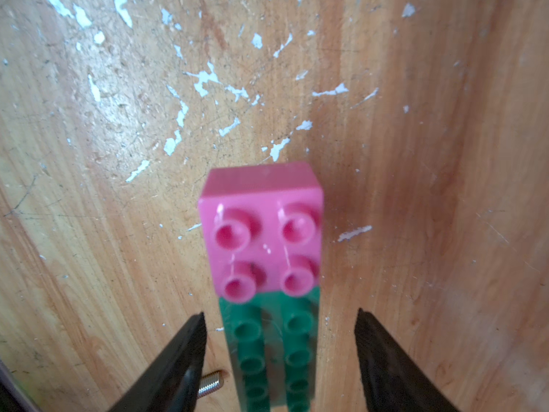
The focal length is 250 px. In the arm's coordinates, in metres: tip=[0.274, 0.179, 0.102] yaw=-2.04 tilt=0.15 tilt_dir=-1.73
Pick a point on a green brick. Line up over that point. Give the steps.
Green brick: pixel (272, 354)
Where the gripper would land: (283, 327)
Error right in the image ~ -0.005 m
Error up in the image ~ 0.004 m
Image right, in the arm's axes = (cos(yaw), sin(yaw)) = (cos(-2.04), sin(-2.04)) = (-0.452, -0.892)
Image up, in the arm's axes = (-sin(yaw), cos(yaw)) = (0.892, -0.452)
Move = error right * image right + error up * image up = -0.005 * (-0.452, -0.892) + 0.004 * (0.892, -0.452) = (0.006, 0.003) m
Goal = tip + move = (0.274, 0.179) + (0.006, 0.003) = (0.280, 0.182) m
Length of the move = sqrt(0.006**2 + 0.003**2) = 0.007 m
Lined up before the move (within 0.02 m)? 0.007 < 0.02, so yes
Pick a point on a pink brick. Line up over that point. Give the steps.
Pink brick: pixel (264, 234)
Where the gripper would land: (283, 327)
Error right in the image ~ -0.007 m
Error up in the image ~ 0.048 m
Image right, in the arm's axes = (cos(yaw), sin(yaw)) = (cos(-2.04), sin(-2.04)) = (-0.452, -0.892)
Image up, in the arm's axes = (-sin(yaw), cos(yaw)) = (0.892, -0.452)
Move = error right * image right + error up * image up = -0.007 * (-0.452, -0.892) + 0.048 * (0.892, -0.452) = (0.046, -0.015) m
Goal = tip + move = (0.274, 0.179) + (0.046, -0.015) = (0.320, 0.164) m
Length of the move = sqrt(0.046**2 + (-0.015)**2) = 0.048 m
Lined up before the move (within 0.02 m)? 0.048 >= 0.02, so no
